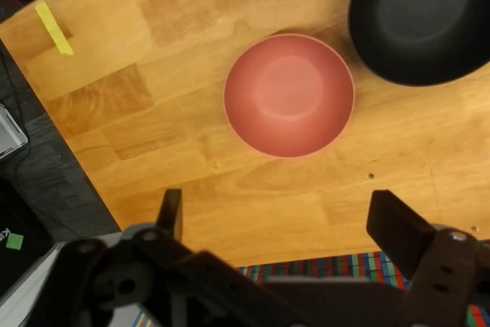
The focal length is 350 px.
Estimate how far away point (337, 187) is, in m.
0.577
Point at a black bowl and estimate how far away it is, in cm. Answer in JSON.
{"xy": [422, 35], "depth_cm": 43.4}
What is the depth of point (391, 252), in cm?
14.1
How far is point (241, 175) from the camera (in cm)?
61.9
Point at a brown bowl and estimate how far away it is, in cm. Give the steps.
Position in the image: (288, 94)
Endpoints: (244, 141), (334, 50)
Apparent size = sqrt((334 - 244)^2 + (141 - 50)^2) = 128 px
Physical size: about 17.2 cm
Depth = focal length * physical size / apparent size = 350 * 17.2 / 128 = 47.0 cm
